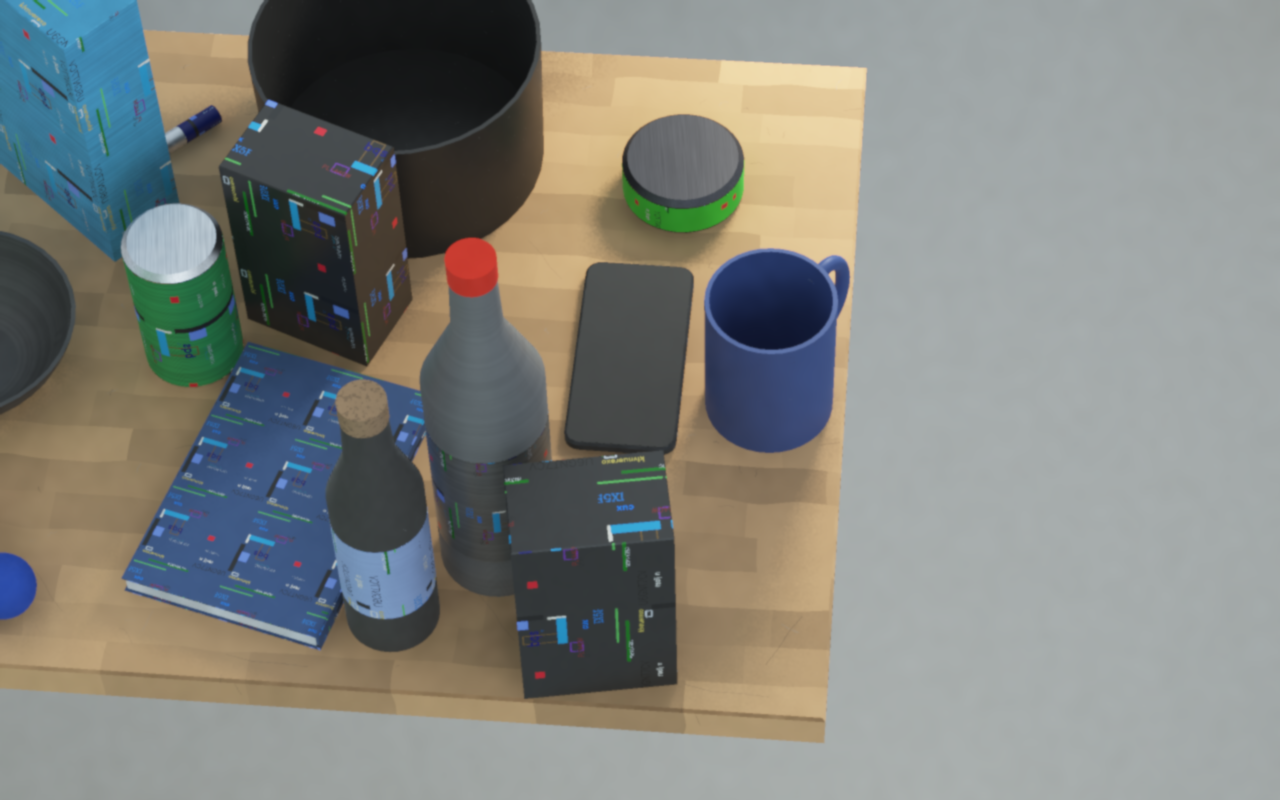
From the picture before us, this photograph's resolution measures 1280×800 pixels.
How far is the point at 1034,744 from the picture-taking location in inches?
118.75

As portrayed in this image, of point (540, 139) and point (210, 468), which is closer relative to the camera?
point (210, 468)

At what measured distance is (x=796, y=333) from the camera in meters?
2.171

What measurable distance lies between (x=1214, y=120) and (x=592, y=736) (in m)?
0.989

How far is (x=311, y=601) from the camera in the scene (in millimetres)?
2069

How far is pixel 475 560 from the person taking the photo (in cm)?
205.5

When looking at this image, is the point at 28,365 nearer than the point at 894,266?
Yes

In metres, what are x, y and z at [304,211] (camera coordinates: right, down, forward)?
(-0.214, -0.120, 2.083)

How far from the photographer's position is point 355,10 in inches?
91.17

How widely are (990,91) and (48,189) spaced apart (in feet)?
4.805

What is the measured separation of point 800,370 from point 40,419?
1.682ft

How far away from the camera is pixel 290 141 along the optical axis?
6.891ft

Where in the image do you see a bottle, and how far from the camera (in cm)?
(480, 420), 193.3 cm

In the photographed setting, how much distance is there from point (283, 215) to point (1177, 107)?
1598 mm

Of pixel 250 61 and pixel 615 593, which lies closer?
pixel 615 593

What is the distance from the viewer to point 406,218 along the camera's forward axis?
221.2cm

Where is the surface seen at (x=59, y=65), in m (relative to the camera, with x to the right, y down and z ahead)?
(-0.374, -0.215, 2.098)

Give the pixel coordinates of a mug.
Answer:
(772, 318)

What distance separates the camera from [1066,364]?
3.271 m
